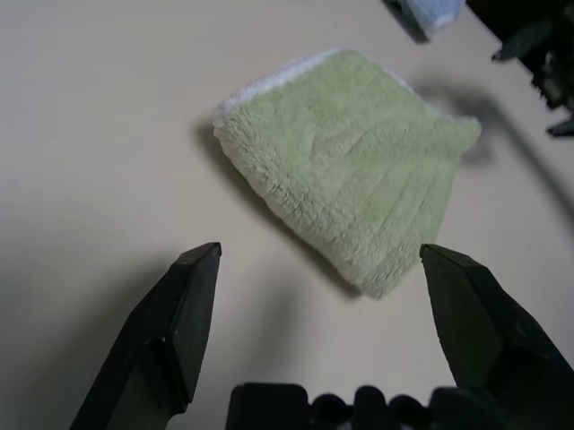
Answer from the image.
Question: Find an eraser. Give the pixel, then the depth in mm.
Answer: This image doesn't seem to have an eraser in it.

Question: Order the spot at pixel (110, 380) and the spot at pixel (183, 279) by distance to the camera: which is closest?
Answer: The spot at pixel (110, 380).

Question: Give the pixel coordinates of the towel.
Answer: (352, 178)

